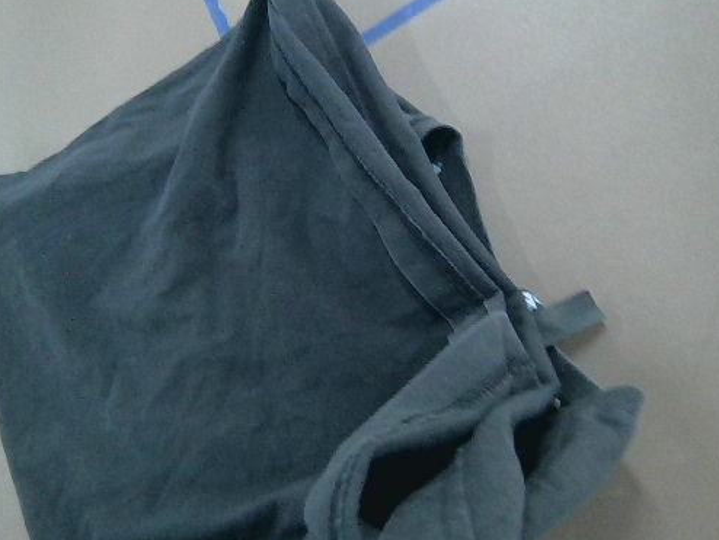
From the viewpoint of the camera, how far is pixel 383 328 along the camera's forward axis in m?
0.335

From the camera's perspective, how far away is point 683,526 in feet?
0.940

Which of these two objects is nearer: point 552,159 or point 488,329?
point 488,329

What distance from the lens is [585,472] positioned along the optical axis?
263 millimetres

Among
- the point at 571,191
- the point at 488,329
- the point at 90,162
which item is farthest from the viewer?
the point at 90,162

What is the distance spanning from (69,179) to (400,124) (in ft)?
0.732

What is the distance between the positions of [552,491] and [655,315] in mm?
102

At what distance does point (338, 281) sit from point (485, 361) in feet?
0.306

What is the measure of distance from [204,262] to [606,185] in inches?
8.57

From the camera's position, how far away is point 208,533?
1.140 feet

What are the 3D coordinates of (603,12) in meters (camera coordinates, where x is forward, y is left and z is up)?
(0.351, -0.126, 0.133)

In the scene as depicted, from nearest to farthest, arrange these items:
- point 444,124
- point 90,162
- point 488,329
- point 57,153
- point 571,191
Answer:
point 488,329 < point 571,191 < point 444,124 < point 90,162 < point 57,153

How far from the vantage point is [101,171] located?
0.419m

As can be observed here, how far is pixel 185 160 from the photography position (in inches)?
15.32

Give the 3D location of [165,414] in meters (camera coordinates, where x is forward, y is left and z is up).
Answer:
(0.371, 0.108, -0.080)

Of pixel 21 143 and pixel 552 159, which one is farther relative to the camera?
pixel 21 143

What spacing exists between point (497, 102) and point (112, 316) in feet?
0.828

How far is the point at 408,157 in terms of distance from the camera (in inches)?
13.24

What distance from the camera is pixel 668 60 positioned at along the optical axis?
13.12 inches

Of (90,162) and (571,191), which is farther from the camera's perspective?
(90,162)

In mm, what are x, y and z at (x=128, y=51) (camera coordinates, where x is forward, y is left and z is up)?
(466, 161, 152)

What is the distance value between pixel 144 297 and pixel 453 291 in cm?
18.4

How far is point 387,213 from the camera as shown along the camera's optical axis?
0.338 m
